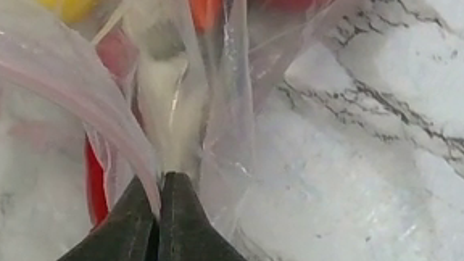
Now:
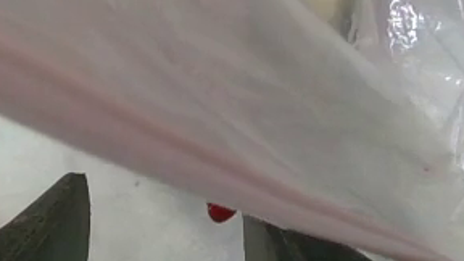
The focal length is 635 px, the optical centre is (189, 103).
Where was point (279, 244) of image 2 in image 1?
on the gripper
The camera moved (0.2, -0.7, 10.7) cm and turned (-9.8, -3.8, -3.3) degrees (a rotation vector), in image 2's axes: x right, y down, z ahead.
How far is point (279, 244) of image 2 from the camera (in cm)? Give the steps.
In image 1: it moves with the camera, so can't triangulate
Depth by eye ~ 10.0 cm
